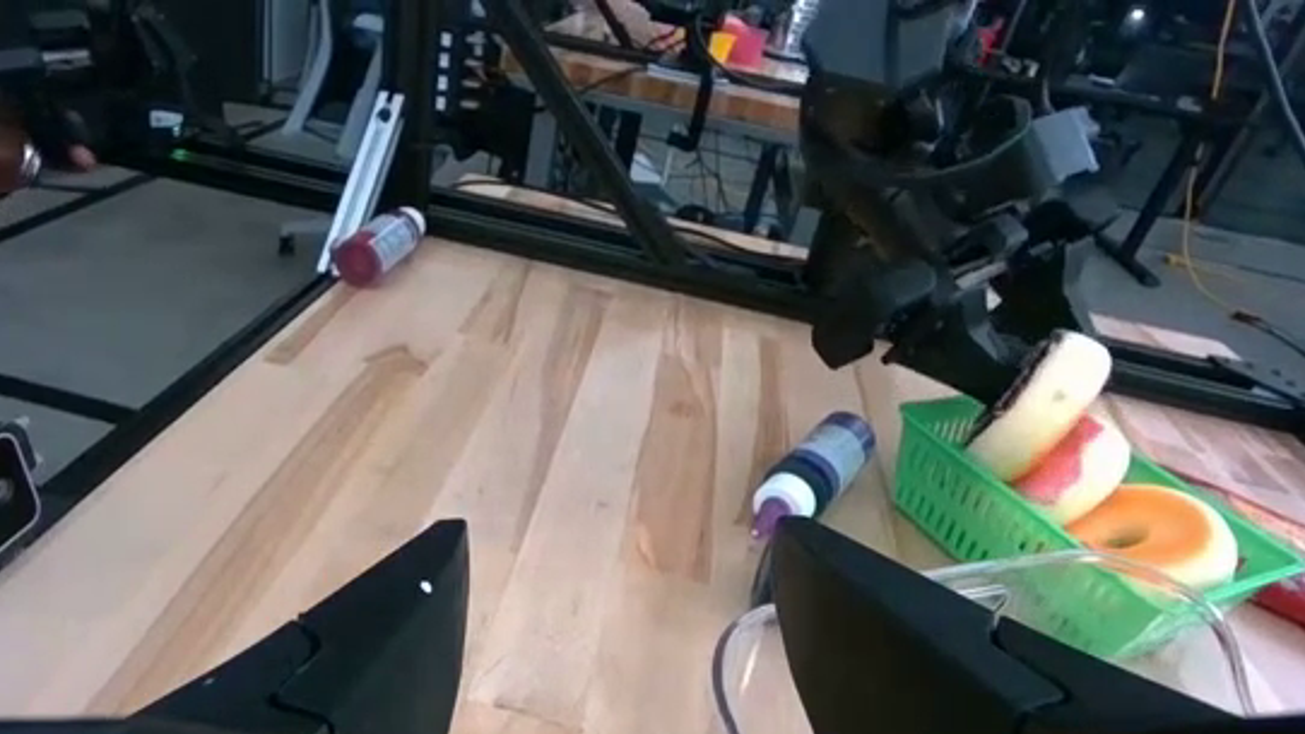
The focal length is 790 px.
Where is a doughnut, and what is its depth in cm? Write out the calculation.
Pixel: (1038, 395)
Edges: (992, 469), (1092, 337)
Apparent span = sqrt((1092 - 992)**2 + (469 - 337)**2) = 166 px
True span ~ 7.7 cm
Depth = focal length * true span / apparent span = 790 * 7.7 / 166 = 36.6 cm
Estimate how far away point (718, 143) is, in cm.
152.4
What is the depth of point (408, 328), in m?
0.515
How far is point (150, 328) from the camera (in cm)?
203.4
